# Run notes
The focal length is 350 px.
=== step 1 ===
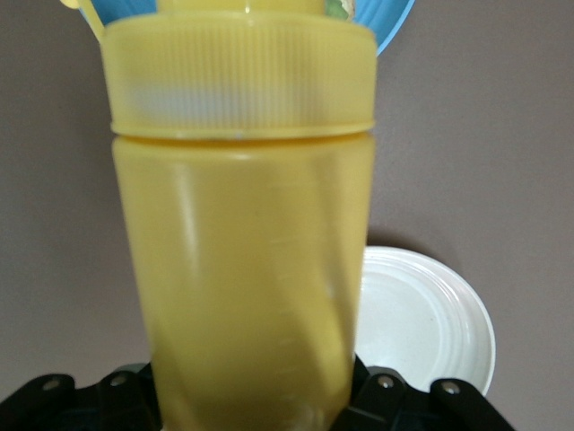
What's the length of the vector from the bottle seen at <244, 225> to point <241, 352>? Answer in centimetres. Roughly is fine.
3 centimetres

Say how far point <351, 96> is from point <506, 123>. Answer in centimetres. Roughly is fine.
22 centimetres

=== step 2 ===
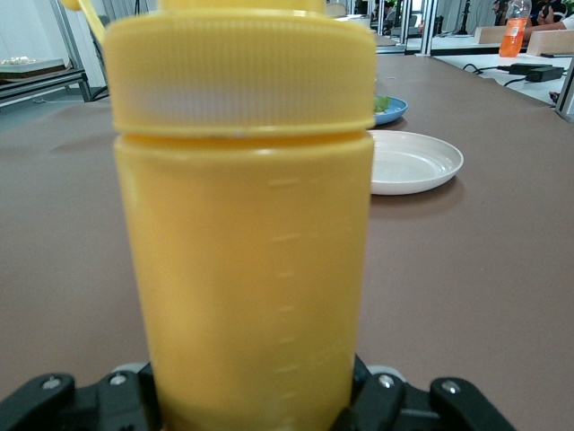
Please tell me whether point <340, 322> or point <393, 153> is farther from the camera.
Point <393, 153>

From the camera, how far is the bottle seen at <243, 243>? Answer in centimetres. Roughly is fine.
7 centimetres

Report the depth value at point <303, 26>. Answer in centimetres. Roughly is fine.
6 centimetres

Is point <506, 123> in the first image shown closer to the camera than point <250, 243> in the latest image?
No

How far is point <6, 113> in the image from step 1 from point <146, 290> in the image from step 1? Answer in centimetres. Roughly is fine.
22 centimetres

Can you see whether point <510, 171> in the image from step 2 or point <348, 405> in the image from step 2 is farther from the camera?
Point <510, 171> in the image from step 2

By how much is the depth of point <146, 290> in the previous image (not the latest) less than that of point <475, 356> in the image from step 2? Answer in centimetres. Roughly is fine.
13 centimetres

